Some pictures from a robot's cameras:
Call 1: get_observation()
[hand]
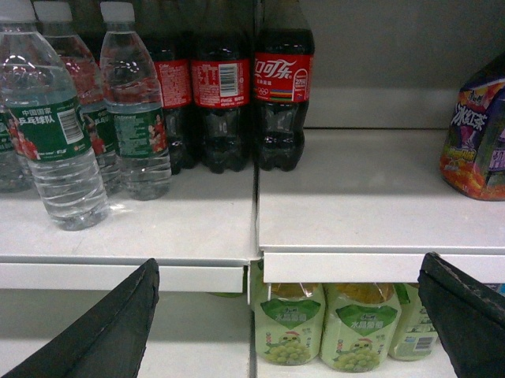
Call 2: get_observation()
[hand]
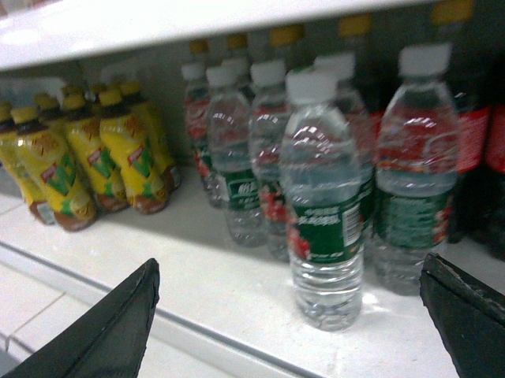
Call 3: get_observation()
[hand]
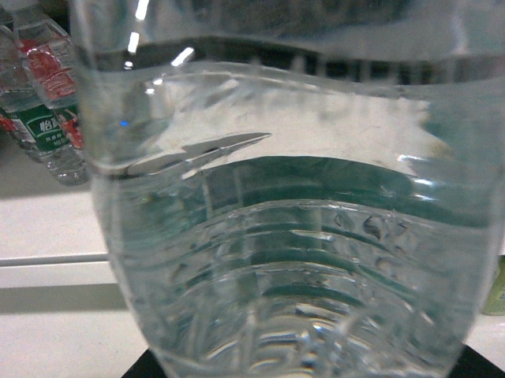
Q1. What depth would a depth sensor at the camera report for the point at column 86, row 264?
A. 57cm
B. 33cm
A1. B

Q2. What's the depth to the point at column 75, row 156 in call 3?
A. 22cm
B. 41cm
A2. B

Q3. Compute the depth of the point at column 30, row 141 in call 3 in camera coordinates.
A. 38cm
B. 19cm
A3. A

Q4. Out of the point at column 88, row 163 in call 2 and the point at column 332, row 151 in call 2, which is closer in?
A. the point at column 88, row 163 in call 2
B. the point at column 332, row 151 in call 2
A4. B

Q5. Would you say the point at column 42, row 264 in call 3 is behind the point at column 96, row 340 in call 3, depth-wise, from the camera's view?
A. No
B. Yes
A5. A

